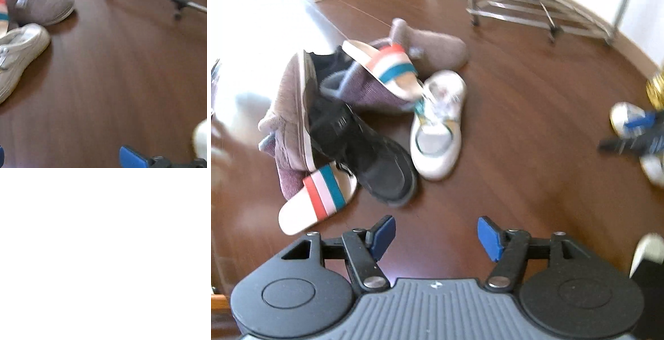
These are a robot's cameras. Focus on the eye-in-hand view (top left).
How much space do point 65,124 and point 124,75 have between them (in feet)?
0.527

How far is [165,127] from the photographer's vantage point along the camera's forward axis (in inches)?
13.38

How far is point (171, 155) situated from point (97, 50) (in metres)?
0.280

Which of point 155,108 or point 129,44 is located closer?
point 155,108

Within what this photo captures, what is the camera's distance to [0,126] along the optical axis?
361 mm

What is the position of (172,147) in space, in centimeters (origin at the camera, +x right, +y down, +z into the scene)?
(13.4, 11.4, 32.0)

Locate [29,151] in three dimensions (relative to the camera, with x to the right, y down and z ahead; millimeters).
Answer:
(-144, 134, 331)

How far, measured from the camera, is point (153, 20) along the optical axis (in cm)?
47.4

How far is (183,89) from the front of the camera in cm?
37.4

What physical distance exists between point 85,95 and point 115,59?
109 millimetres

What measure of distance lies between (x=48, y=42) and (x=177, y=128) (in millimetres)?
355

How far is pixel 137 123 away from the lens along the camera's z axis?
1.140ft

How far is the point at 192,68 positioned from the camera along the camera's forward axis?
0.396 m

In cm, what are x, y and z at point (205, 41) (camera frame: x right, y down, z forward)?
(27.4, -11.5, 43.3)

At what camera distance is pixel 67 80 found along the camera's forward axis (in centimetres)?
40.3

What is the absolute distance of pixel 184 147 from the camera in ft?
1.042

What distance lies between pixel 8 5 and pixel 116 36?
28.9 cm

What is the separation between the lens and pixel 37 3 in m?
0.431

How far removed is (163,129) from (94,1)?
40.8 cm

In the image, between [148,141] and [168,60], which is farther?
[168,60]
